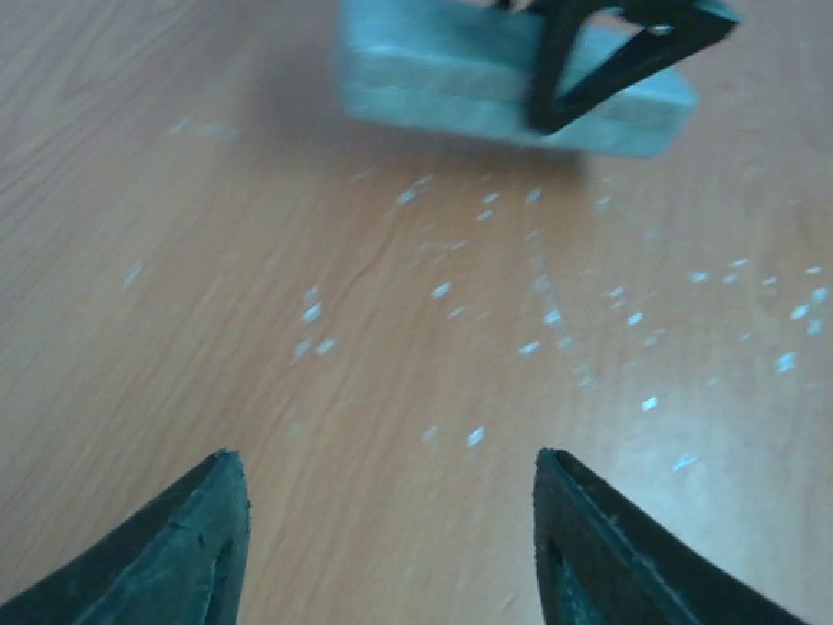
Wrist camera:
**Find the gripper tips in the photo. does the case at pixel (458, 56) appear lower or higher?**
higher

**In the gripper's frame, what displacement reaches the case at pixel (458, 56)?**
right 2.8 centimetres, up 5.9 centimetres, forward 17.3 centimetres

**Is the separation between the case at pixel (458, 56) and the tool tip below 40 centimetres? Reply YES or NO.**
YES

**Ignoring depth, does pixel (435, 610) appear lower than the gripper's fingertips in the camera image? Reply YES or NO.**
YES

